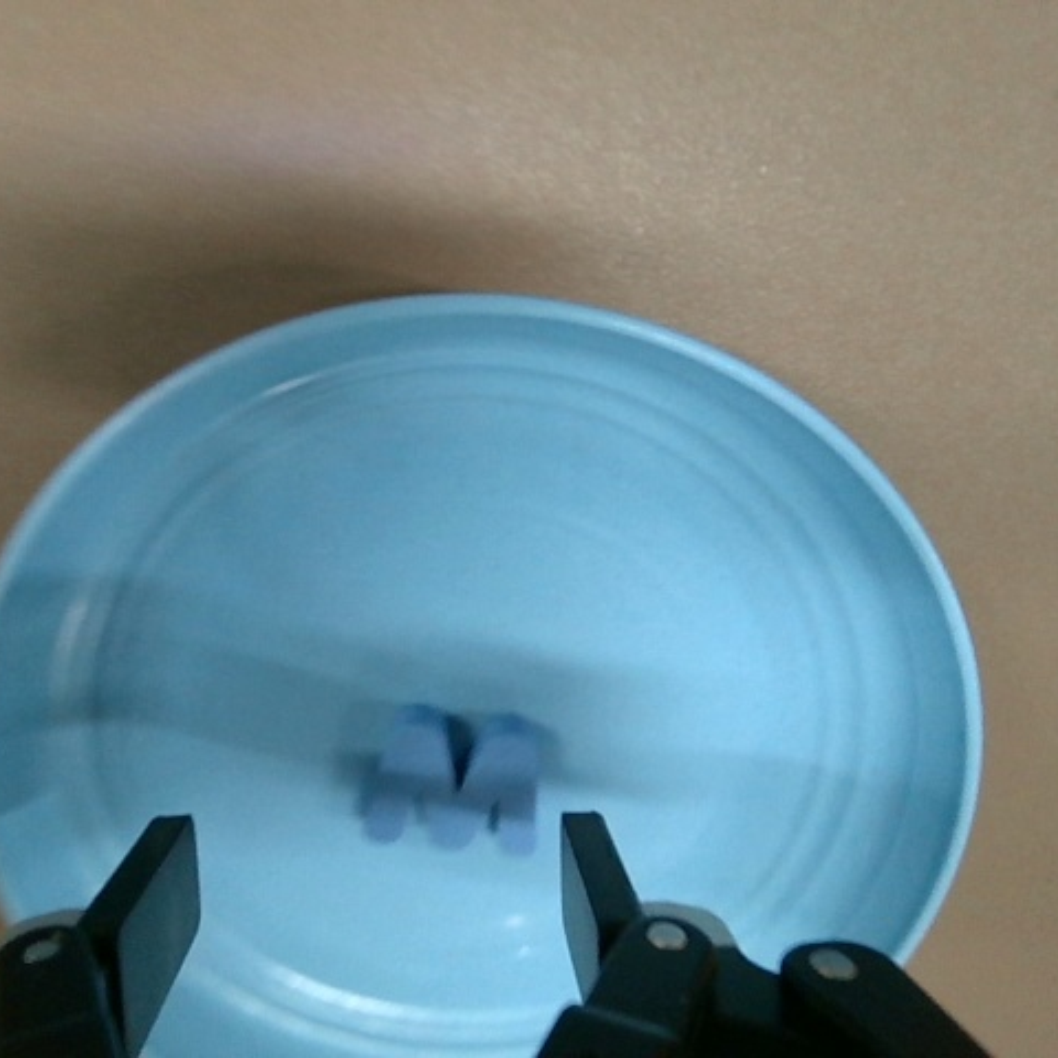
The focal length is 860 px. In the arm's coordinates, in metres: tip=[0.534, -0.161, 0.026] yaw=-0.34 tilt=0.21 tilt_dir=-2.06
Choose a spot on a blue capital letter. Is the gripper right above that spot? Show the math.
Blue capital letter: at (446, 779)
Going straight down, the gripper lands at: (385, 790)
Gap right in the picture ~ 0.013 m
Gap up in the picture ~ 0.003 m
Picture right, in the arm's axes = (cos(yaw), sin(yaw)) = (cos(-0.34), sin(-0.34)) = (0.943, -0.333)
Picture up, in the arm's axes = (-sin(yaw), cos(yaw)) = (0.333, 0.943)
Move = gap right * picture right + gap up * picture up = 0.013 * (0.943, -0.333) + 0.003 * (0.333, 0.943) = (0.013, -0.002) m
Goal = tip + move = (0.534, -0.161) + (0.013, -0.002) = (0.547, -0.163) m
Length of the move = sqrt(0.013**2 + (-0.002)**2) = 0.013 m
Lined up (within 0.02 m)? 0.013 < 0.02, so yes
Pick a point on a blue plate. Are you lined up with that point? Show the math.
Blue plate: at (761, 571)
Going straight down, the gripper lands at: (385, 790)
Gap right in the picture ~ 0.074 m
Gap up in the picture ~ 0.048 m
Picture right, in the arm's axes = (cos(yaw), sin(yaw)) = (cos(-0.34), sin(-0.34)) = (0.943, -0.333)
Picture up, in the arm's axes = (-sin(yaw), cos(yaw)) = (0.333, 0.943)
Move = gap right * picture right + gap up * picture up = 0.074 * (0.943, -0.333) + 0.048 * (0.333, 0.943) = (0.086, 0.021) m
Goal = tip + move = (0.534, -0.161) + (0.086, 0.021) = (0.620, -0.140) m
Length of the move = sqrt(0.086**2 + 0.021**2) = 0.089 m
Lined up (within 0.02 m)? 0.089 >= 0.02, so no
